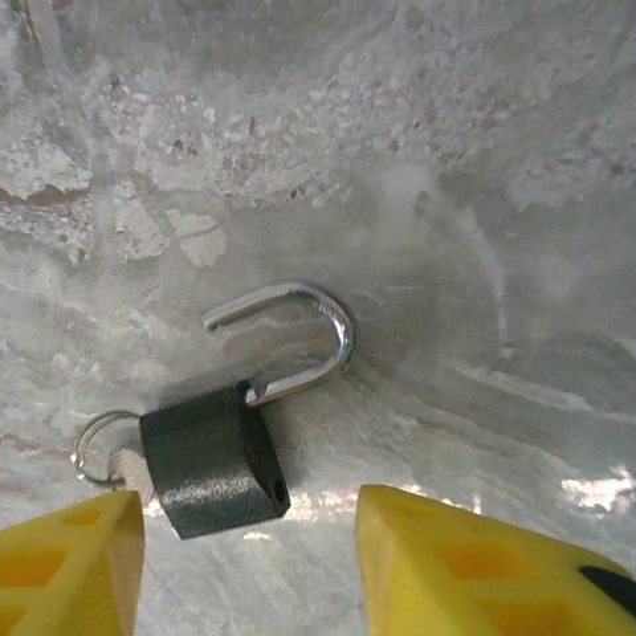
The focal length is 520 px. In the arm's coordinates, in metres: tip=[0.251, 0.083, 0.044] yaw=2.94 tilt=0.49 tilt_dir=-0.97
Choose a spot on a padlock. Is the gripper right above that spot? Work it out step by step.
Padlock: pixel (211, 457)
Where the gripper would land: (298, 451)
Offset right in the picture ≈ -0.017 m
Offset up in the picture ≈ 0.002 m
Picture right, in the arm's axes = (cos(yaw), sin(yaw)) = (cos(2.94), sin(2.94)) = (-0.980, 0.200)
Picture up, in the arm's axes = (-sin(yaw), cos(yaw)) = (-0.200, -0.980)
Move = offset right · picture right + offset up · picture up = -0.017 · (-0.980, 0.200) + 0.002 · (-0.200, -0.980) = (0.016, -0.005) m
New position = tip + move = (0.251, 0.083) + (0.016, -0.005) = (0.267, 0.078) m
Distance to move = √(0.016² + (-0.005)²) = 0.017 m
Lined up (within 0.02 m)? 0.017 < 0.02, so yes
